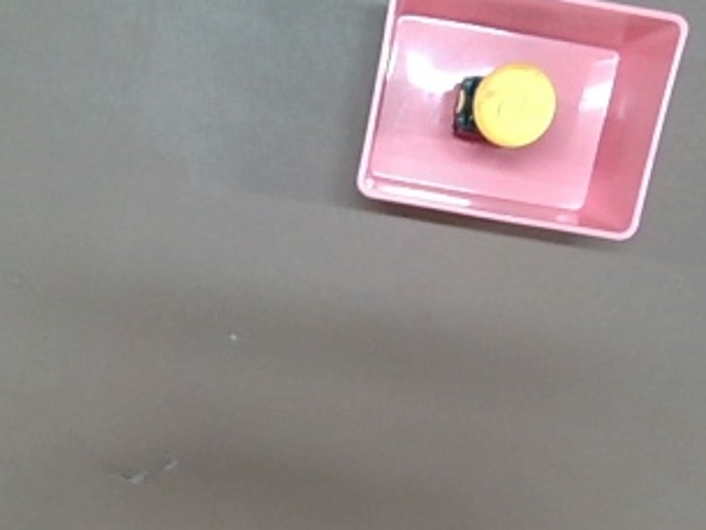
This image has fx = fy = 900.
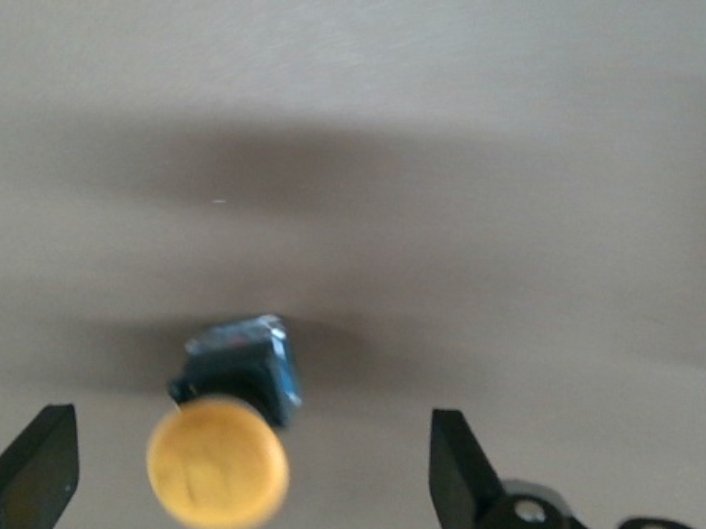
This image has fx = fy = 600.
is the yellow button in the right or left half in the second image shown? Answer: left
